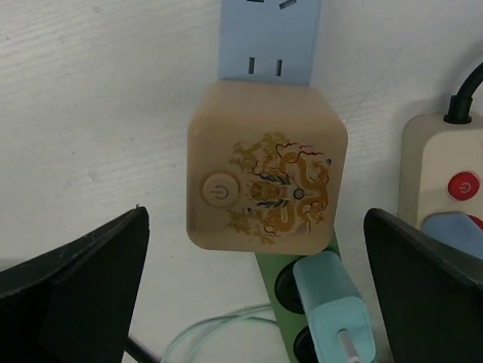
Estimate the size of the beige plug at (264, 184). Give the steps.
Physical size ≈ 7.1 cm
Edge pixels: (260, 252), (271, 85)
Size in pixels = √((271 − 260)² + (252 − 85)²) = 167 px
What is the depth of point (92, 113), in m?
0.220
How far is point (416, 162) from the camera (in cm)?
21.0
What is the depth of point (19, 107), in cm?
21.8
